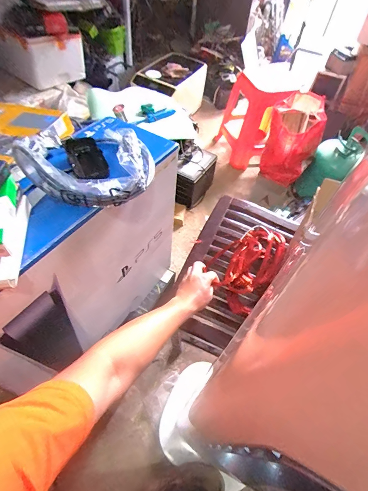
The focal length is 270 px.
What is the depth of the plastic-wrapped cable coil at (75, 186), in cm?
42.7
